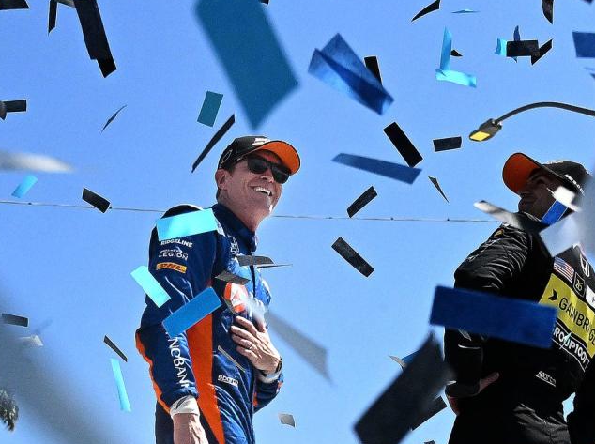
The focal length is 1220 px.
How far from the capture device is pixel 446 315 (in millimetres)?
2899

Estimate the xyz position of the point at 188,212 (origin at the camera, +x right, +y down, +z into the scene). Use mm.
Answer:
(-320, -28, 3554)

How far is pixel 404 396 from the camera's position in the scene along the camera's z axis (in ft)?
9.27

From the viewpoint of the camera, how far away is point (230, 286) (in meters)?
3.57

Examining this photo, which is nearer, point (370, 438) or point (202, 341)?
point (370, 438)

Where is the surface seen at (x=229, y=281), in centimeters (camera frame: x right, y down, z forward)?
(-20, 17, 355)

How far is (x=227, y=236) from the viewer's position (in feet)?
11.9

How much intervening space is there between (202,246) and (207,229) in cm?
6

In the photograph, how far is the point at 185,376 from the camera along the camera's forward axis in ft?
10.7

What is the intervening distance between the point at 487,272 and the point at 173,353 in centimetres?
88

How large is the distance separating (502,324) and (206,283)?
2.97 ft

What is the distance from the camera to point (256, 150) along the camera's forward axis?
3.79 m

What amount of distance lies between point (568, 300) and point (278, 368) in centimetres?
88

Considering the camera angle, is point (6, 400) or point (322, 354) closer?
point (6, 400)

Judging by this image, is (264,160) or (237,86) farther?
(264,160)

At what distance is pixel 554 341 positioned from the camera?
349 centimetres

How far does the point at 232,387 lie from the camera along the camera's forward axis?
11.2 ft

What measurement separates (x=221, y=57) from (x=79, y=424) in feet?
3.36

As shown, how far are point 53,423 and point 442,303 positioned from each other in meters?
1.16

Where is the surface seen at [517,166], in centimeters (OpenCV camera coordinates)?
(69, -17, 387)

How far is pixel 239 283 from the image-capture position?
360 cm
